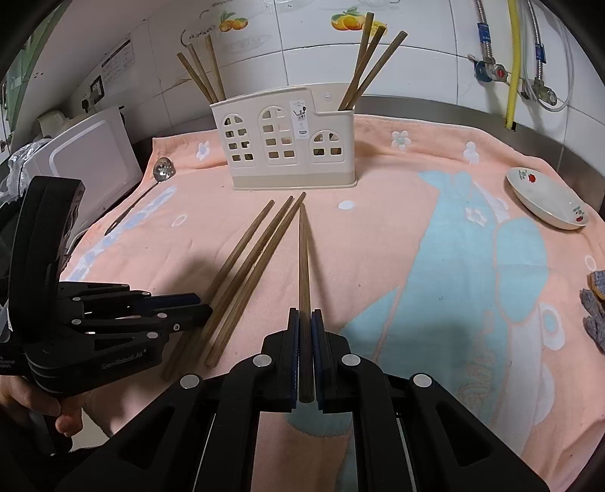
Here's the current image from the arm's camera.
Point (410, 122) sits 330 millimetres from the camera.
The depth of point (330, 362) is 80 millimetres.
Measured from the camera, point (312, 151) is 278 millimetres away.
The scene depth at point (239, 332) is 166 millimetres.
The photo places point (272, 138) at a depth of 273 millimetres.
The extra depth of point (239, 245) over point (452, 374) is 123 millimetres.
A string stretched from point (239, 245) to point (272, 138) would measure 149 millimetres.
